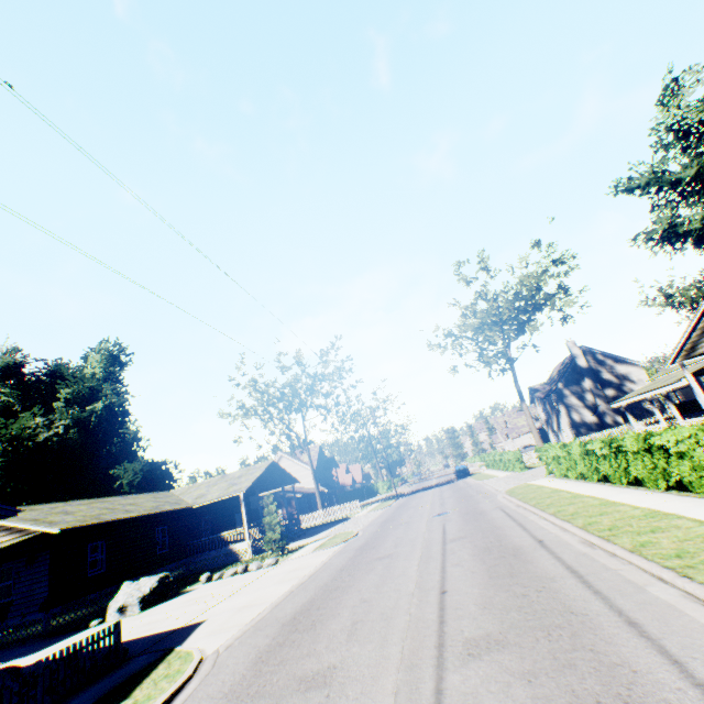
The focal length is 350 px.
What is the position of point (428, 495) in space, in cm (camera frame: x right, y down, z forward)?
(746, 1401, 3434)

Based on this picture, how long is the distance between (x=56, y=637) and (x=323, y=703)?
18.4 m

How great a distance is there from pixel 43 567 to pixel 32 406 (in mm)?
29138

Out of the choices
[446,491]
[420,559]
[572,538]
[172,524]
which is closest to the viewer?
[572,538]

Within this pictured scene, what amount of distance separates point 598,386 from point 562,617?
45095mm

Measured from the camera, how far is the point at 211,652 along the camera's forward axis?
821cm

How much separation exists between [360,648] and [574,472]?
646 inches

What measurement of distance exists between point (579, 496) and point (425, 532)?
6347 mm

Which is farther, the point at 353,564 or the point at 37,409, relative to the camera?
the point at 37,409

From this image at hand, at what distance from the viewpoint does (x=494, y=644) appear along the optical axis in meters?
5.27

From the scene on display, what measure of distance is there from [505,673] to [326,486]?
5700 centimetres

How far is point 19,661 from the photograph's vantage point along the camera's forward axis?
42.8ft

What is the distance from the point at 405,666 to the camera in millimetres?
5355

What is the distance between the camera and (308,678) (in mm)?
5820

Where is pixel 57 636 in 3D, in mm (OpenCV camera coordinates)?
(-13310, 12862, 15922)

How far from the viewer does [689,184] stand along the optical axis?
46.1 meters

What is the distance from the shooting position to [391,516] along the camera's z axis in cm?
2555

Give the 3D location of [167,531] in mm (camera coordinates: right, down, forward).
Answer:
(-12996, 12686, 24828)

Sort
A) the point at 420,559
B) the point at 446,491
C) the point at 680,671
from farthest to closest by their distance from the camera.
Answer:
the point at 446,491, the point at 420,559, the point at 680,671

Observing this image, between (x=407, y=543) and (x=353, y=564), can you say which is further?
(x=407, y=543)

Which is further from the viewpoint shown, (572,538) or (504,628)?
(572,538)

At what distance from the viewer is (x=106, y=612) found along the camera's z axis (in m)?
19.0

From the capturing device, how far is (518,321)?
1607 inches
